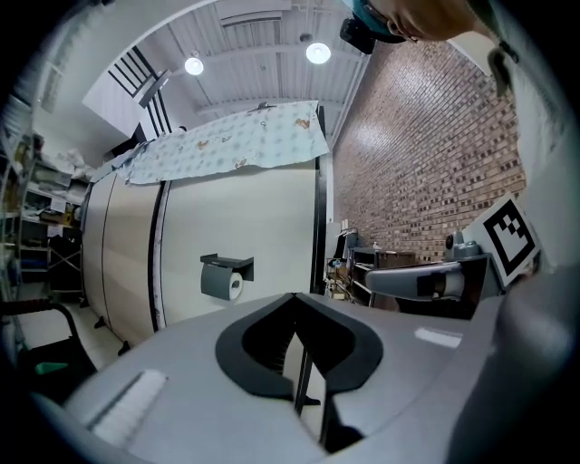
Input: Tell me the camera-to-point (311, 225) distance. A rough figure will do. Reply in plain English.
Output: Its depth is about 48 cm.
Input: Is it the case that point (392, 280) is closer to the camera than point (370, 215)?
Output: Yes.
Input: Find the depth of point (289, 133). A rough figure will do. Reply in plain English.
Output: Around 52 cm.
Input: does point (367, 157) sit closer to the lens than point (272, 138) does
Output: No.
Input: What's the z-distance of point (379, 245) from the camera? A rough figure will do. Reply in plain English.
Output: The depth is 227 cm.
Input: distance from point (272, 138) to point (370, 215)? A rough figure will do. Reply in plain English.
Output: 272 cm or so.
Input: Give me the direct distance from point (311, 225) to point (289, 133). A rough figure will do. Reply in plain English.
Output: Estimated: 41 cm.
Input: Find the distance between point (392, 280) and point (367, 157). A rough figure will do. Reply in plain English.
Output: Approximately 350 cm.
